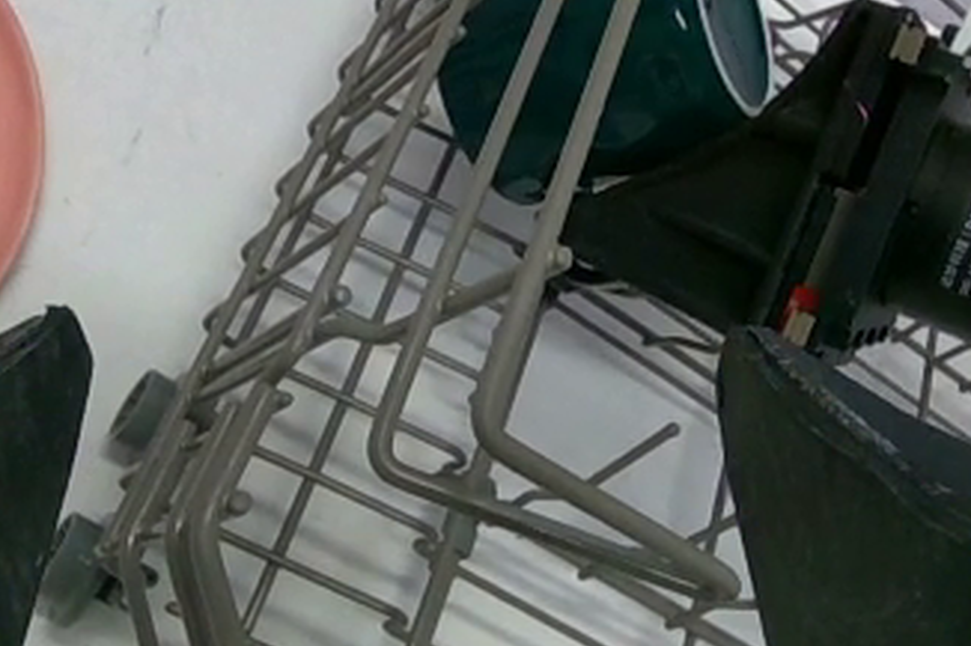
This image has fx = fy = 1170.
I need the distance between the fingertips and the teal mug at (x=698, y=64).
I estimate 21.4 cm.
